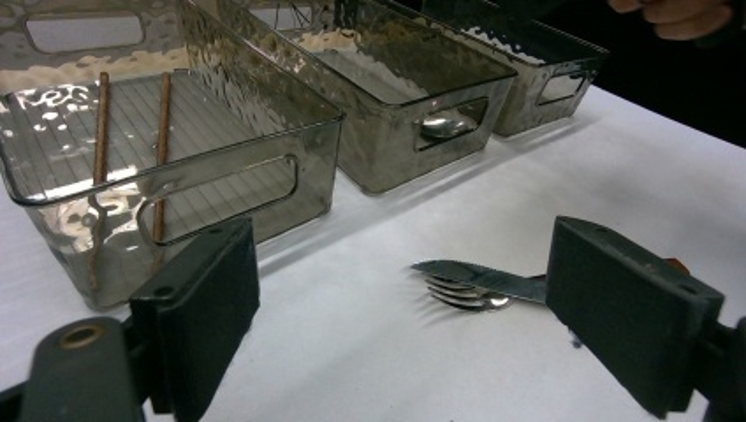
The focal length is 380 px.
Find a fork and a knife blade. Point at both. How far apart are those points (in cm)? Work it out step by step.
Fork: pixel (470, 298), depth ≈ 23.0 cm
Knife blade: pixel (521, 287), depth ≈ 23.4 cm
Gap across the image ≈ 3.3 cm
Depth gap = 23.4 − 23.0 = 0.4 cm
Straight-line distance = √(gap across the image² + depth gap²) = √(3.3² + 0.4²) = 3.3 cm
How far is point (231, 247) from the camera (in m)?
0.084
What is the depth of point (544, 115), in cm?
40.5
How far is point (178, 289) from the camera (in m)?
0.064
